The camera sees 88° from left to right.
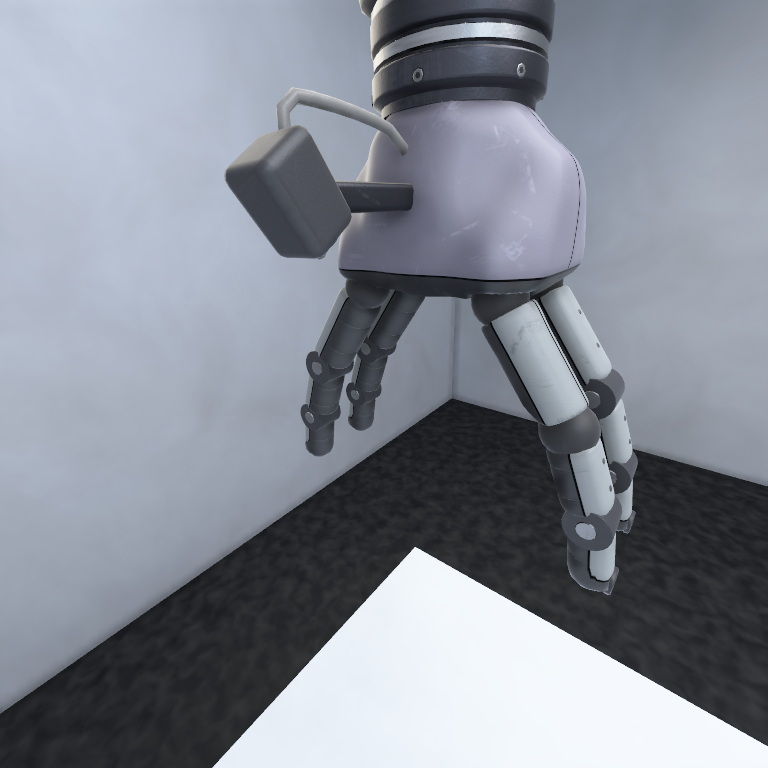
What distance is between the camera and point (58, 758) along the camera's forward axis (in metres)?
0.876

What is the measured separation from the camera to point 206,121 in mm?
1024

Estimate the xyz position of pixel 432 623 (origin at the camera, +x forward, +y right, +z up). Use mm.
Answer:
(365, 45, -223)

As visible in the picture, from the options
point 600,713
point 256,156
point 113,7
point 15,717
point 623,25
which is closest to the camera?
point 256,156

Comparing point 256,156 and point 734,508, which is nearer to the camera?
point 256,156

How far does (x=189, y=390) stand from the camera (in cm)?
115.0

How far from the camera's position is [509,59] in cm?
11.2

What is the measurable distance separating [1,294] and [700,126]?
7.052 ft

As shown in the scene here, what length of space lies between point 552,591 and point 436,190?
55.11 inches

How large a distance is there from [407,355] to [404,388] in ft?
0.578

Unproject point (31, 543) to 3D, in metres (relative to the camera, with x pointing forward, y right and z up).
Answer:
(0.933, -0.838, -0.379)

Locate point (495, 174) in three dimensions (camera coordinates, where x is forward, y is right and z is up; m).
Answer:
(0.119, 0.034, 0.063)

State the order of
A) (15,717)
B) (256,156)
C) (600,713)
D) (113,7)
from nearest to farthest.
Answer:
1. (256,156)
2. (600,713)
3. (113,7)
4. (15,717)

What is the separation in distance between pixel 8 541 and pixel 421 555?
1.025 m

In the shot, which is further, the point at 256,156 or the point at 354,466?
the point at 354,466

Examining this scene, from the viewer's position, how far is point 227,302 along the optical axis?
1181 mm

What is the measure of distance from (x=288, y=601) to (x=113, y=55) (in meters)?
1.463

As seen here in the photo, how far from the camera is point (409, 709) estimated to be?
0.302 m

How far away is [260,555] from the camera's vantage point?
1387 millimetres

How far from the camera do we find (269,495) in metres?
1.486

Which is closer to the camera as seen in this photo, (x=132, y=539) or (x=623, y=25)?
(x=132, y=539)

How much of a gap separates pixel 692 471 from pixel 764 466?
240mm

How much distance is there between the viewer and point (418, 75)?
116 mm
